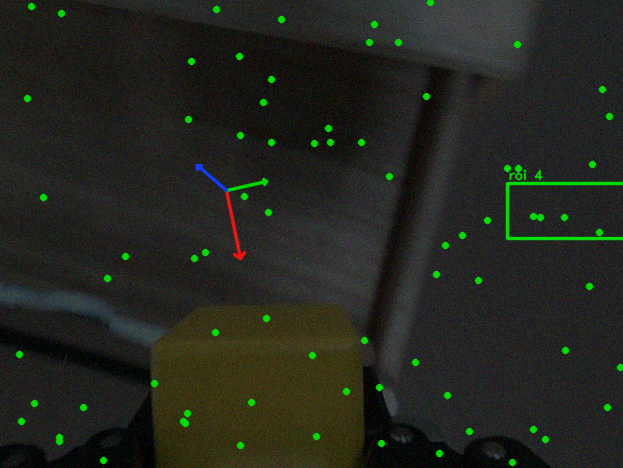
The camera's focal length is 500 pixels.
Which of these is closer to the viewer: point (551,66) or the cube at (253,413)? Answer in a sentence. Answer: From the camera's viewpoint, the closer of point (551,66) and the cube at (253,413) is the cube at (253,413).
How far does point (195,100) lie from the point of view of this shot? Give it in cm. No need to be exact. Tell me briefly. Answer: In camera coordinates, point (195,100) has a depth of 30 cm.
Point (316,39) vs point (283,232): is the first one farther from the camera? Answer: No.
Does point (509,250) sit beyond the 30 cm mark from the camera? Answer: Yes.
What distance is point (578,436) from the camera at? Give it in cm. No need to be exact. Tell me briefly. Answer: The range from the camera to point (578,436) is 41 cm.
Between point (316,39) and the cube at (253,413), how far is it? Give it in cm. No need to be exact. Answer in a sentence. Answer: The direct distance between the cube at (253,413) and point (316,39) works out to 16 cm.
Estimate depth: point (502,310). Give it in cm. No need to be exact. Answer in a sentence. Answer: From the viewpoint of this photo, point (502,310) is 41 cm away.
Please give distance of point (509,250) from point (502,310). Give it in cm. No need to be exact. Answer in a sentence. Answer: Point (502,310) lies at a distance from point (509,250) of about 5 cm.
